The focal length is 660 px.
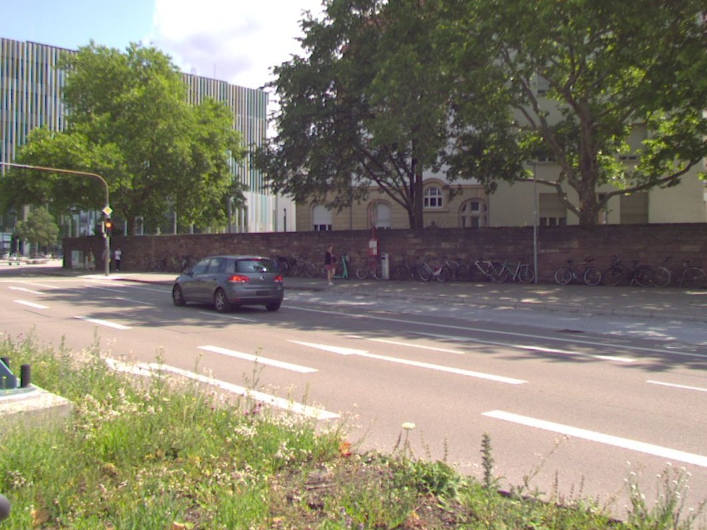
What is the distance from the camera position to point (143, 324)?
576 inches

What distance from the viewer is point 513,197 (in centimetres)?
3505

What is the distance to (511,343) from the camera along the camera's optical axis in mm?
12115

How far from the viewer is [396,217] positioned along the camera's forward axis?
165 ft

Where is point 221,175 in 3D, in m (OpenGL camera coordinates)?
(-9.42, 6.19, -47.15)

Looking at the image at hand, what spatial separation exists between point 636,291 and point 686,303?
4.22m

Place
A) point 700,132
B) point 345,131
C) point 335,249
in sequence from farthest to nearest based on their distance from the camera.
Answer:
1. point 335,249
2. point 700,132
3. point 345,131

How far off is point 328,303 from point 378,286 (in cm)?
485

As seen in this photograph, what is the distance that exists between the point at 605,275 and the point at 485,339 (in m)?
12.8

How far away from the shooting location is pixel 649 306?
57.9ft

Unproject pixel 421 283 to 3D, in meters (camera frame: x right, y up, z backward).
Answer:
(2.88, -0.77, -28.45)

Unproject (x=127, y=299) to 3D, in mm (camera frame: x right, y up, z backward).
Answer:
(-7840, -1161, -23110)

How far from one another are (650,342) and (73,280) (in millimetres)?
36087

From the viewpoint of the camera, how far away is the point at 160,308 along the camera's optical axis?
1938cm

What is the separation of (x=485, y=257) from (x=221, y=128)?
1031 inches

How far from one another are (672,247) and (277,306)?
14391 mm

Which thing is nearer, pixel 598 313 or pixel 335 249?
pixel 598 313

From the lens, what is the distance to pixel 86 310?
18077mm

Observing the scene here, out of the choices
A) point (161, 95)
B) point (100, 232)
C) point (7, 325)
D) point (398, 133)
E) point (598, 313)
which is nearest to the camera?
point (7, 325)

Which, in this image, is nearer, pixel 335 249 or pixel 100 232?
pixel 335 249

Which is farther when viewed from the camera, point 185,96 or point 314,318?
point 185,96

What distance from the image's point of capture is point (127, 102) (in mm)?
42748

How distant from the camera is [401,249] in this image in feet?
96.8
